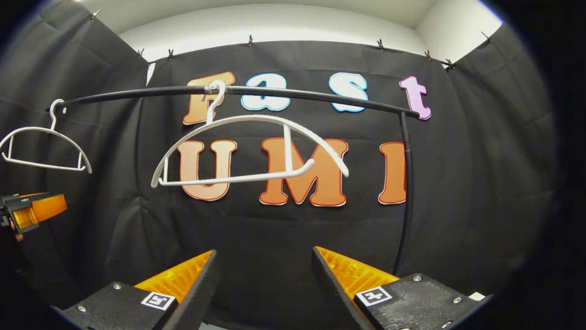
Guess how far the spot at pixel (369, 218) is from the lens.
809 mm

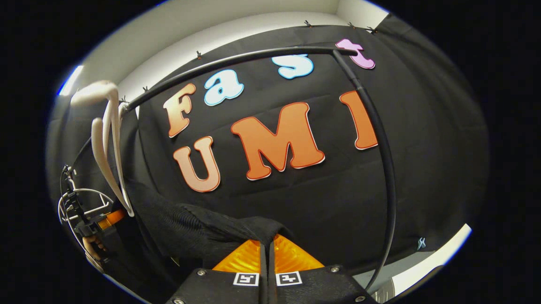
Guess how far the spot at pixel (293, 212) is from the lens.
677 mm

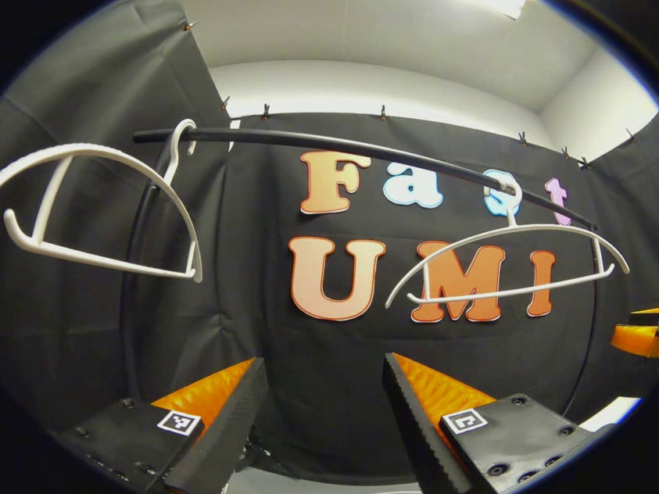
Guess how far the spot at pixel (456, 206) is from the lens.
829 mm

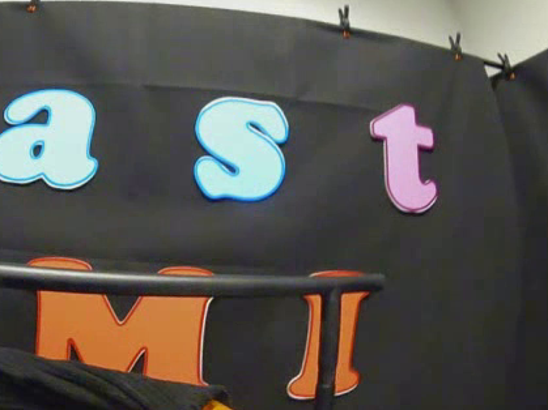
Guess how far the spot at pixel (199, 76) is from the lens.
897 mm

